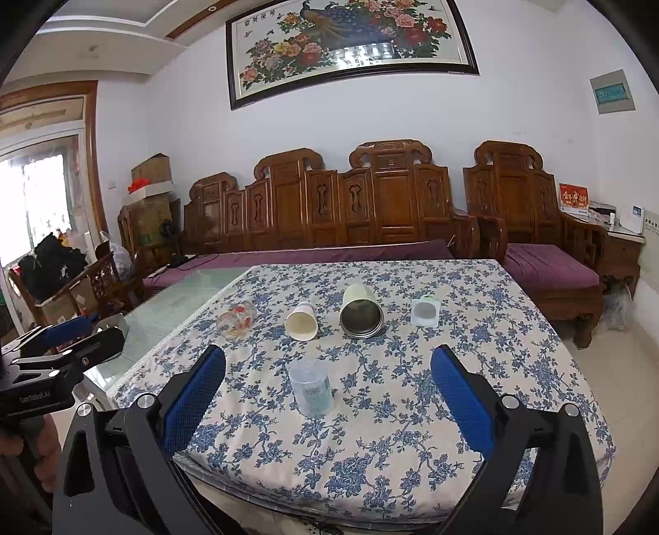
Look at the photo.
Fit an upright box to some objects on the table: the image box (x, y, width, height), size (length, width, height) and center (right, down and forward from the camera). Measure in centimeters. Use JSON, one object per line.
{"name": "clear plastic cup", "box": [288, 358, 45, 61], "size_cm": [5.3, 4.7, 8.0], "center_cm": [-2.5, 18.4, 34.2]}

